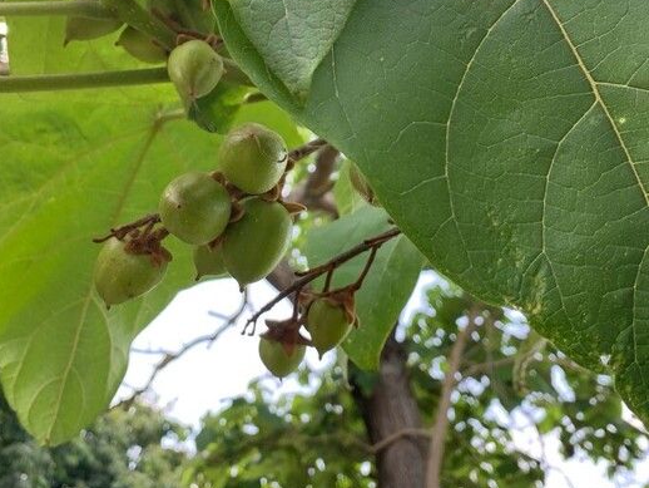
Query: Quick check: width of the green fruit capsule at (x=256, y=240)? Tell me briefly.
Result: Maybe 2.6 centimetres.
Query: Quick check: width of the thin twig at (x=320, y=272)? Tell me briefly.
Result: Maybe 0.5 centimetres.
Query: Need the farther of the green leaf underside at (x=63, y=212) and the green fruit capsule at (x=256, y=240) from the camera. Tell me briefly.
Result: Looks like the green leaf underside.
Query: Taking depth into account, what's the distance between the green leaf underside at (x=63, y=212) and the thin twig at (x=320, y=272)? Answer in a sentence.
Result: It's about 21.9 centimetres.
